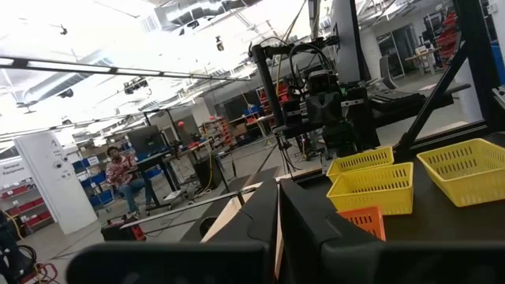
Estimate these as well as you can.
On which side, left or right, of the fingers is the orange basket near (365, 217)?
right
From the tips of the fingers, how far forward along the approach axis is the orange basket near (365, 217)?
253 mm
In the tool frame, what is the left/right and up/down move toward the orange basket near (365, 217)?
right by 170 mm; down by 198 mm
